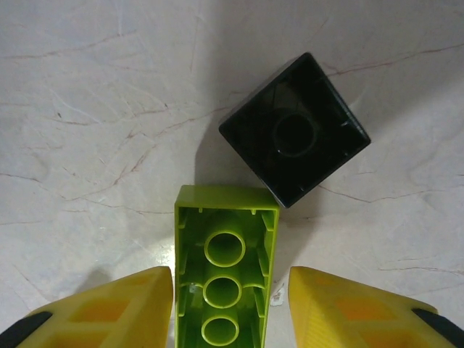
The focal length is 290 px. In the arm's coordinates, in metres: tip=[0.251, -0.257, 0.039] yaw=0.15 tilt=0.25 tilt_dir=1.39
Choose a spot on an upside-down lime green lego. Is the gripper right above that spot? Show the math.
Upside-down lime green lego: pixel (224, 275)
Going straight down, the gripper lands at: (230, 280)
Gap right in the image ≈ -0.002 m
Gap up in the image ≈ 0.003 m
Image right, in the arm's axes = (cos(yaw), sin(yaw)) = (cos(0.15), sin(0.15)) = (0.989, 0.149)
Image up, in the arm's axes = (-sin(yaw), cos(yaw)) = (-0.149, 0.989)
Move = gap right * image right + gap up * image up = -0.002 * (0.989, 0.149) + 0.003 * (-0.149, 0.989) = (-0.002, 0.003) m
Target = tip + move = (0.251, -0.257) + (-0.002, 0.003) = (0.249, -0.254) m
Distance to move = sqrt((-0.002)^2 + 0.003^2) = 0.004 m
Lined up (within 0.02 m)? 0.004 < 0.02, so yes
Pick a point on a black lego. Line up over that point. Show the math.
Black lego: pixel (293, 133)
Going straight down, the gripper lands at: (230, 280)
Gap right in the image ≈ 0.018 m
Gap up in the image ≈ 0.049 m
Image right, in the arm's axes = (cos(yaw), sin(yaw)) = (cos(0.15), sin(0.15)) = (0.989, 0.149)
Image up, in the arm's axes = (-sin(yaw), cos(yaw)) = (-0.149, 0.989)
Move = gap right * image right + gap up * image up = 0.018 * (0.989, 0.149) + 0.049 * (-0.149, 0.989) = (0.011, 0.051) m
Target = tip + move = (0.251, -0.257) + (0.011, 0.051) = (0.262, -0.206) m
Distance to move = sqrt(0.011^2 + 0.051^2) = 0.052 m
Lined up to begin with (within 0.02 m)? 0.052 >= 0.02, so no
